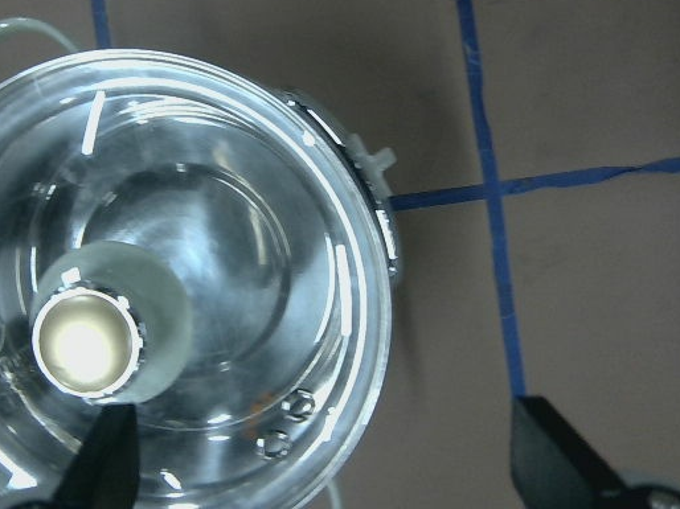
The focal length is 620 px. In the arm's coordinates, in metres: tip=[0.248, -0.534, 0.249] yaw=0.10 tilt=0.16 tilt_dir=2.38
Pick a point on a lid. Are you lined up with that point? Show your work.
Lid: at (158, 152)
Going straight down, the gripper lands at: (331, 305)
Gap right in the image ≈ -0.097 m
Gap up in the image ≈ 0.084 m
Image right, in the arm's axes = (cos(yaw), sin(yaw)) = (cos(0.10), sin(0.10)) = (0.995, 0.100)
Image up, in the arm's axes = (-sin(yaw), cos(yaw)) = (-0.100, 0.995)
Move = gap right × image right + gap up × image up = -0.097 × (0.995, 0.100) + 0.084 × (-0.100, 0.995) = (-0.105, 0.074) m
Goal = tip + move = (0.248, -0.534) + (-0.105, 0.074) = (0.143, -0.460) m
Length of the move = √((-0.105)² + 0.074²) = 0.128 m
Lined up (within 0.02 m)? 0.128 ≥ 0.02, so no
